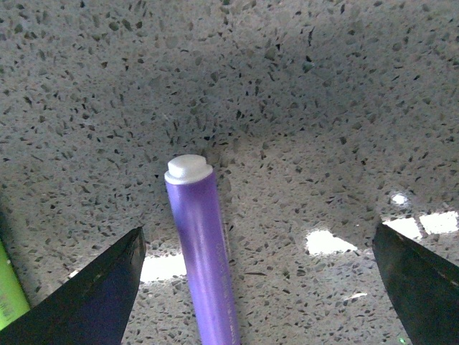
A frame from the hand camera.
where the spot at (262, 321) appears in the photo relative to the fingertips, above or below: Below
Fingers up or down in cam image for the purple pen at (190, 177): Up
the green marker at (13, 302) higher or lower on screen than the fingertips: Lower
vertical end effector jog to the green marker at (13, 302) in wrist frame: Down: 0.03 meters
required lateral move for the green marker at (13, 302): Left
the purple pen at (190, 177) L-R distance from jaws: Left: 0.02 meters
